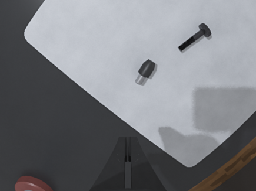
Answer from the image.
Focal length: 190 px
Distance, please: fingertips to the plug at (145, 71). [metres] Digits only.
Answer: 0.106
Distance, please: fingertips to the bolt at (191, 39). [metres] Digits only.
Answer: 0.149
